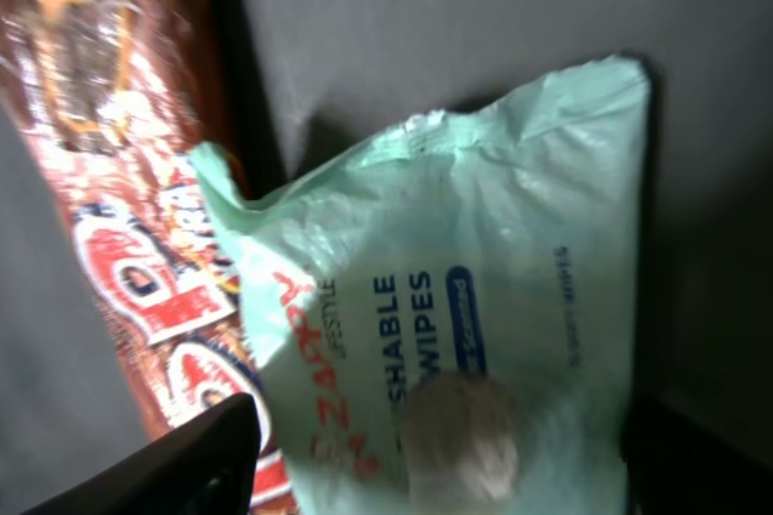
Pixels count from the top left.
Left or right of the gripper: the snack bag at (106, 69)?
Left
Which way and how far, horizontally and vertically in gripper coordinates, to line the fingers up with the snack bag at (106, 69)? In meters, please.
0.060m left; 0.066m up
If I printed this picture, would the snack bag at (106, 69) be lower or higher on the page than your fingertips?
Higher
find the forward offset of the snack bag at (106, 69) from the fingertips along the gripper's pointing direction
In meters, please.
0.020m
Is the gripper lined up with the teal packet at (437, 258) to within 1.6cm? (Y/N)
N
